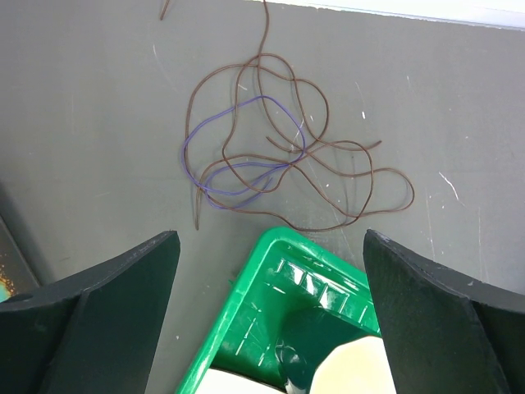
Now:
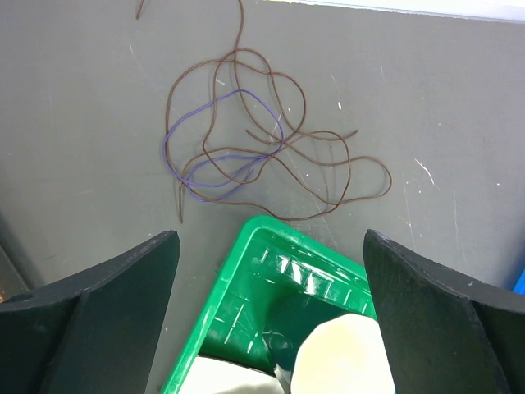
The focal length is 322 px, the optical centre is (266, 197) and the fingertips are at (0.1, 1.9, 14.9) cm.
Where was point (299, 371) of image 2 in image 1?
[313, 392]
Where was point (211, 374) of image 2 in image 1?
[221, 388]
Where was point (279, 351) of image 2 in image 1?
[291, 366]
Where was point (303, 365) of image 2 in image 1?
[317, 387]
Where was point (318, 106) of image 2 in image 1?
[341, 115]
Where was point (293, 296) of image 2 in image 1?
[307, 310]
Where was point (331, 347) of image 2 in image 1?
[347, 370]
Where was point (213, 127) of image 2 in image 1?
[233, 133]
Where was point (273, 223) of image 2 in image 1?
[292, 235]
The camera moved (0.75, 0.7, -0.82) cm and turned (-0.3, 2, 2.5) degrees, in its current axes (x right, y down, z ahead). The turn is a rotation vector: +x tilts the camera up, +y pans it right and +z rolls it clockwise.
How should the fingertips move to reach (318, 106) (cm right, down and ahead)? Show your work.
Match in image 1: (341, 115)
Lens distortion: small
With the camera's turn undone = (341, 115) rotated by (0.3, -2, -2.5) degrees = (326, 111)
Disparity in x = 326 - 318 = 8 px, too small to triangulate
Depth ~ 35.6 cm
Right of the camera = (x - centre x) * depth / focal length = (318 - 266) * 35.6 / 322 = 5.7 cm
Down from the camera = (y - centre y) * depth / focal length = (106 - 197) * 35.6 / 322 = -10.1 cm
Offset = (right, down, depth) - fingertips = (5.7, -10.1, 35.6) - (0.1, 1.9, 14.9) = (5.6, -12.0, 20.7) cm
Between the fingers? no
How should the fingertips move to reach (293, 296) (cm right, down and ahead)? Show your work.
Match in image 1: (307, 310)
Lens distortion: small
With the camera's turn undone = (307, 310) rotated by (0.3, -2, -2.5) degrees = (300, 306)
Disparity in y = 306 - 296 = 10 px
Pixels from centre = 306 - 197 = 109 px
Depth = (focal length * move down - pixels from centre * move ahead) / disparity = (322 * 0.7 - 109 * (-0.82)) / 10 = (225.4 - (-89.38)) / 10 = 314.78 / 10 = 31.5 cm
Right of the camera = (x - centre x) * depth / focal length = (293 - 266) * 31.5 / 322 = 2.6 cm
Down from the camera = (y - centre y) * depth / focal length = (296 - 197) * 31.5 / 322 = 9.7 cm
Offset = (right, down, depth) - fingertips = (2.6, 9.7, 31.5) - (0.1, 1.9, 14.9) = (2.5, 7.8, 16.6) cm
Between the fingers? no
